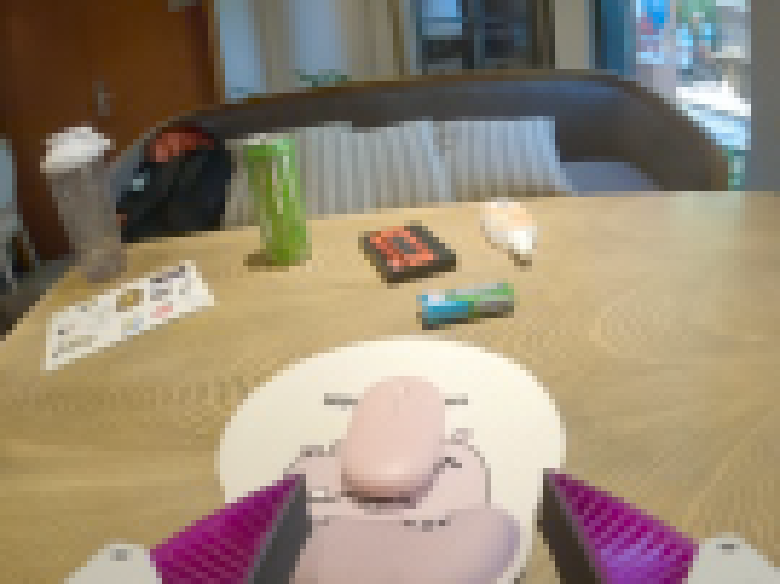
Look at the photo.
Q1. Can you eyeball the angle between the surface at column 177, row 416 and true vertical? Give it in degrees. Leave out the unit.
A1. 90

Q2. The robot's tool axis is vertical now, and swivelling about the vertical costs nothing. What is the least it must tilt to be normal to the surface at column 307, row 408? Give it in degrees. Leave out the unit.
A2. 2

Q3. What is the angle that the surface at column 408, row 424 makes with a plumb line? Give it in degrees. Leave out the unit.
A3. 85

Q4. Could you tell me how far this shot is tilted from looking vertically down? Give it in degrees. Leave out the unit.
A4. 61

